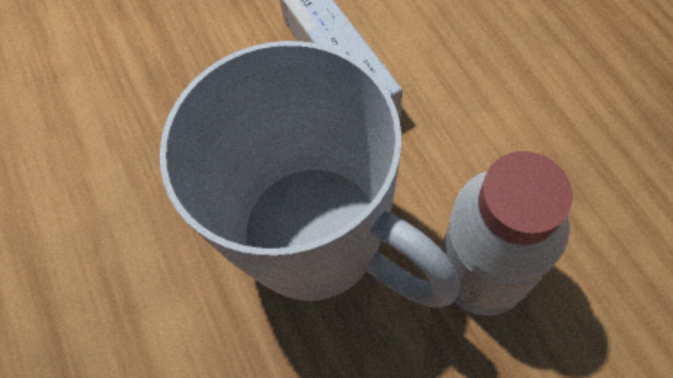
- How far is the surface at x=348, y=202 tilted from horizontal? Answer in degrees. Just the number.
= 0
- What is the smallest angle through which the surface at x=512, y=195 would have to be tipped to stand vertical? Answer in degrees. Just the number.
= 90
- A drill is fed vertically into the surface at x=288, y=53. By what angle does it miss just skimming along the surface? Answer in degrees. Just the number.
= 2
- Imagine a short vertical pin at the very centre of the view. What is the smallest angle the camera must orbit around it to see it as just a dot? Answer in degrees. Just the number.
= 23
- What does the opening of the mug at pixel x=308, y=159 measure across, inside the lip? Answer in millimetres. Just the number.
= 79
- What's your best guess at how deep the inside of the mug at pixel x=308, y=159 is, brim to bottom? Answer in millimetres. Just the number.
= 96
